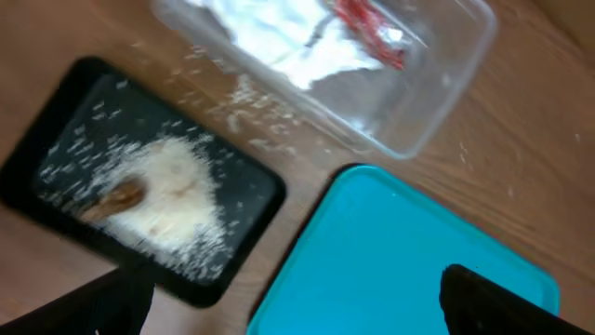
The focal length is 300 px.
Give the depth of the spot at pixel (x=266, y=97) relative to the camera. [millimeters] 380 mm
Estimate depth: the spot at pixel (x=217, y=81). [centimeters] 36.9 cm
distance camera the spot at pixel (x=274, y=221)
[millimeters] 395 mm
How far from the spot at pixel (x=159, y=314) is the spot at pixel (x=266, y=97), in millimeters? 307 mm
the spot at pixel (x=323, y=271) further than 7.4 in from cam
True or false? True
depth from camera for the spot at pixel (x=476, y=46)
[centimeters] 30.8 cm
